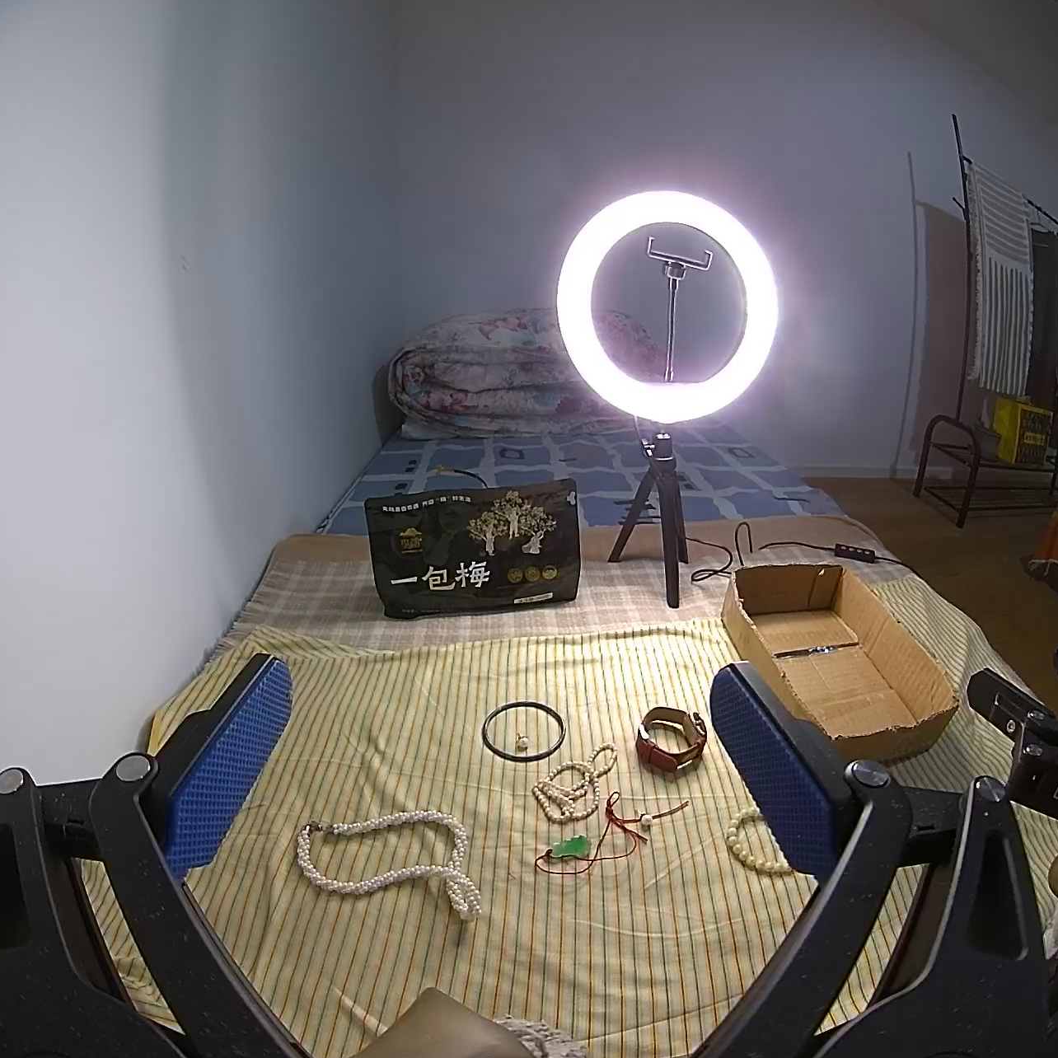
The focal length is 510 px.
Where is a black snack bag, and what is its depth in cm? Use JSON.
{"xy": [473, 550], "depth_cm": 57.2}
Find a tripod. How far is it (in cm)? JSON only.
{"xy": [669, 508], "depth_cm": 59.0}
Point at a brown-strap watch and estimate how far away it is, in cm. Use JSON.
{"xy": [672, 738], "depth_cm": 39.4}
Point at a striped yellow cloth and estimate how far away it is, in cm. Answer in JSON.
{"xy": [414, 944], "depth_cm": 23.7}
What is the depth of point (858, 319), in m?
1.62
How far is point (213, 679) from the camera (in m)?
0.46
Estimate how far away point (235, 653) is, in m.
0.49
